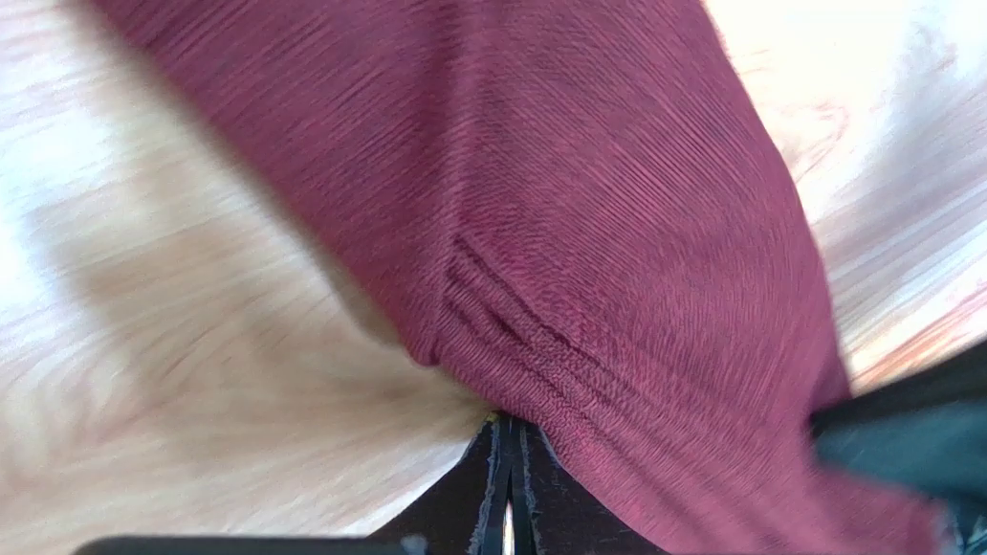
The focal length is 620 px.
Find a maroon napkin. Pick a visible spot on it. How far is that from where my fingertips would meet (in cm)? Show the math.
Where the fingertips would meet: at (509, 430), depth ≈ 14.9 cm
Maroon napkin: at (515, 146), depth ≈ 12.9 cm
Forward = object depth - fingertip depth = 12.9 - 14.9 = -2.0 cm
Right of the fingertips ≈ 0.1 cm
Down from the fingertips ≈ -6.1 cm
Straight-line distance = sqrt(forward^2 + right^2 + down^2) = sqrt((-2.0)^2 + 0.1^2 + (-6.1)^2) = 6.4 cm
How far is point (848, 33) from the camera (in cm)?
16.3
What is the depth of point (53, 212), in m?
0.095
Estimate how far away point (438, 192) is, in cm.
12.3
